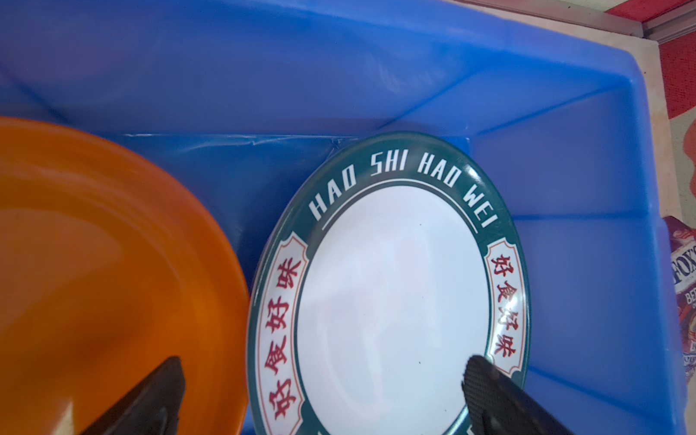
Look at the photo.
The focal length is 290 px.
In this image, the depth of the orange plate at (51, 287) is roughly 3.9 in.
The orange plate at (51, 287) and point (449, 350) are 7.9 in apart.
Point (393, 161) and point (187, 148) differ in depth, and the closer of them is point (187, 148).
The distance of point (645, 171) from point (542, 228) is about 2.1 in.
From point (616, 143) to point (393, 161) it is 4.3 in.
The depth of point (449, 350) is 7.5 in.
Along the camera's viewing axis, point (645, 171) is 5.9 in out.
